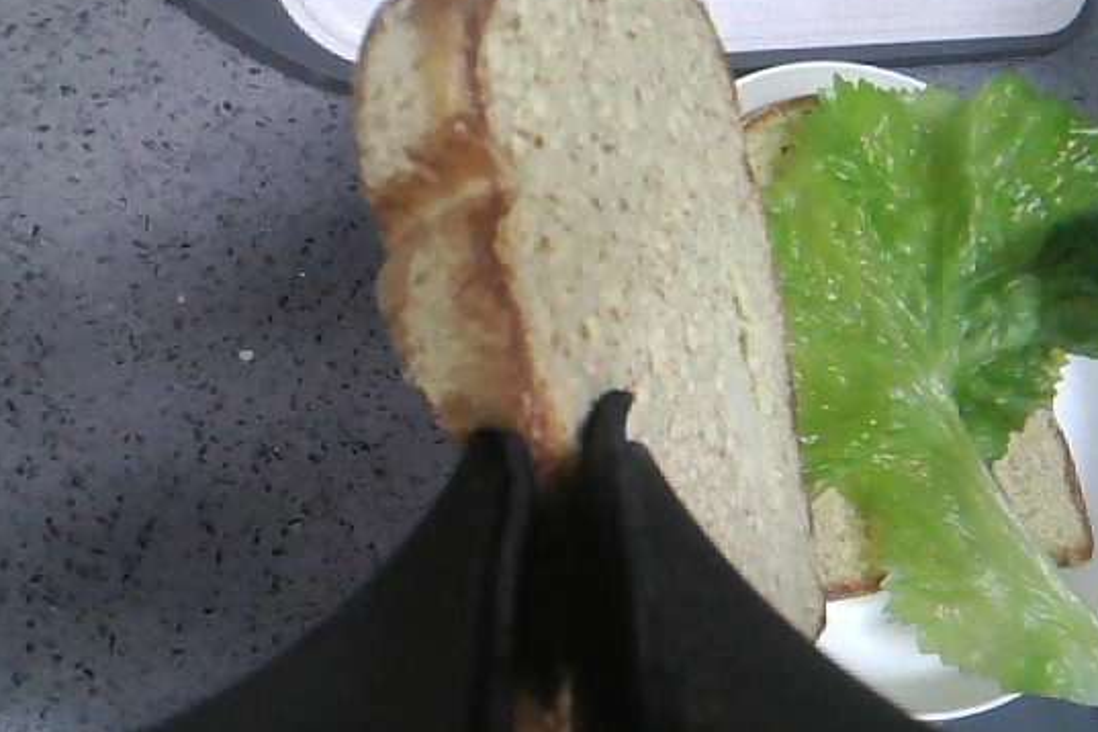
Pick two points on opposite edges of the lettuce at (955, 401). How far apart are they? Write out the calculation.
Physical size ~ 15.1 cm
Edge pixels: (954, 97), (956, 663)
Size in the image = sqrt((956 - 954)**2 + (663 - 97)**2) = 566 px
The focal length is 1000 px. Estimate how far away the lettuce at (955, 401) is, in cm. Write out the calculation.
Distance = focal length * physical size / size in the image = 1000 * 15.1 / 566 = 26.7 cm
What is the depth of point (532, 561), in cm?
10.7
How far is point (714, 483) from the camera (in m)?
0.144
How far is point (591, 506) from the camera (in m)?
0.106
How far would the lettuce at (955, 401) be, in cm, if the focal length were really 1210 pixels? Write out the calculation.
Distance = focal length * physical size / size in the image = 1210 * 15.1 / 566 = 32.3 cm
